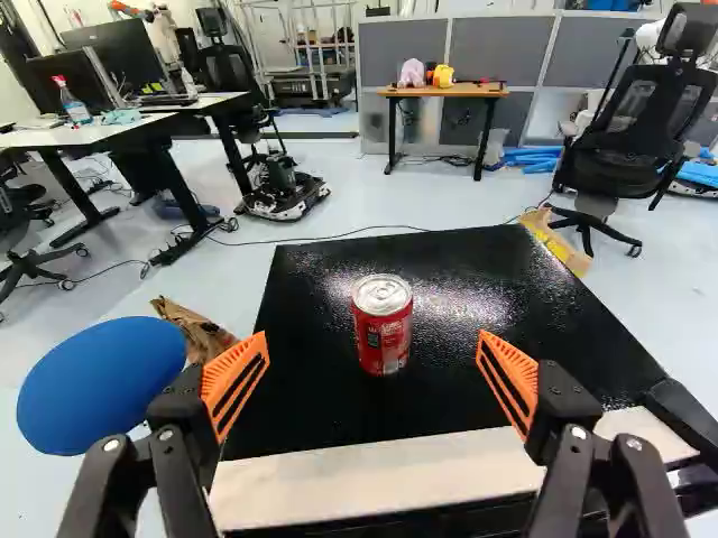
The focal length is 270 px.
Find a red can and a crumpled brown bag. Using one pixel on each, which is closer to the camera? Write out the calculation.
Red can: pixel (384, 331), depth ≈ 24.3 cm
Crumpled brown bag: pixel (193, 328), depth ≈ 99.8 cm
Compare the depths: 24.3 < 99.8
Closer to the camera: red can
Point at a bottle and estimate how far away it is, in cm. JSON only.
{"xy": [74, 109], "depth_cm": 139.6}
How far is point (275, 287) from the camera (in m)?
0.404
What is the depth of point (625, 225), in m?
1.910
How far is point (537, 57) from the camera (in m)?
2.259
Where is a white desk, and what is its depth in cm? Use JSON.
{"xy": [94, 131], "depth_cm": 128.9}
